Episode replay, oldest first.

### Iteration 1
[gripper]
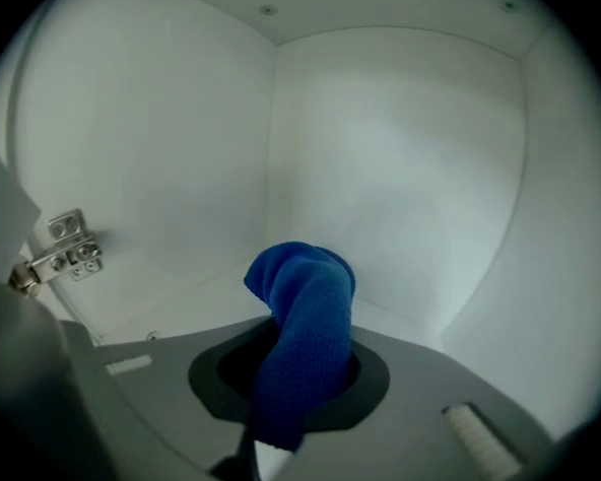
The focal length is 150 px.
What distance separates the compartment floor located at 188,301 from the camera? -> Roughly 13.2 centimeters from the viewpoint.
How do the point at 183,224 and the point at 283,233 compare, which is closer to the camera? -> Going with the point at 183,224.
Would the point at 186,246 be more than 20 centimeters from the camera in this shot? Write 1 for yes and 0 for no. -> 0
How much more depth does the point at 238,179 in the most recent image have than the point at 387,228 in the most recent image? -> The point at 238,179 in the most recent image is 2.3 centimeters farther back.

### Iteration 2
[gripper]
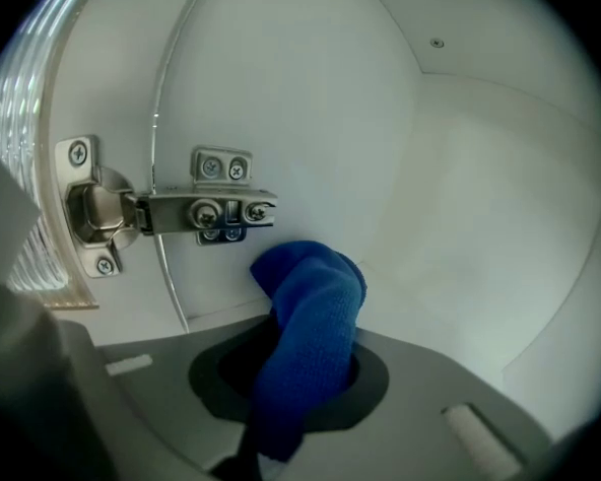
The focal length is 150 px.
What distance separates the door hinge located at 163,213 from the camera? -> Approximately 4.3 centimeters.
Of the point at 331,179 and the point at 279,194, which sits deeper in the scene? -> The point at 331,179, I'd say.

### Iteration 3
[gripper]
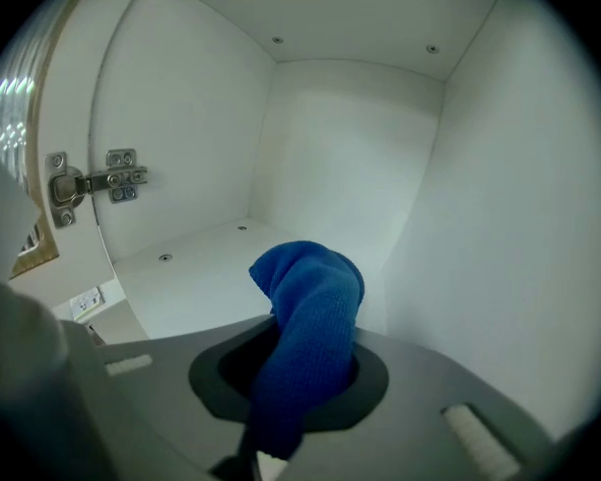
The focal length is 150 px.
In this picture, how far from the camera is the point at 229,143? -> Roughly 19.3 centimeters.
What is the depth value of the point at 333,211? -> About 23.6 centimeters.
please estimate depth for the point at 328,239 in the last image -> Maybe 25.3 centimeters.

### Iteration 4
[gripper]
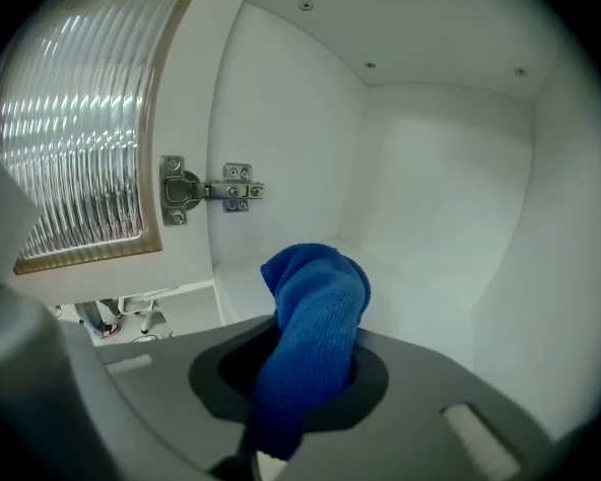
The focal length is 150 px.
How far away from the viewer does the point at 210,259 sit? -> Roughly 15.2 centimeters from the viewpoint.
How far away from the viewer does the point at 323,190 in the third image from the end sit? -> The point at 323,190 in the third image from the end sits about 11.3 centimeters away.
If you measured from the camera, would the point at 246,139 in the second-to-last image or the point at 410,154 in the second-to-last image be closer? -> That's the point at 410,154 in the second-to-last image.
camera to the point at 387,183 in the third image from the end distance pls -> Depth: 16.9 centimeters.
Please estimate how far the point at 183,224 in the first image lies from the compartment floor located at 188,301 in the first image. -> I'd say 8.0 centimeters.
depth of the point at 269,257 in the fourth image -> I'd estimate 20.4 centimeters.
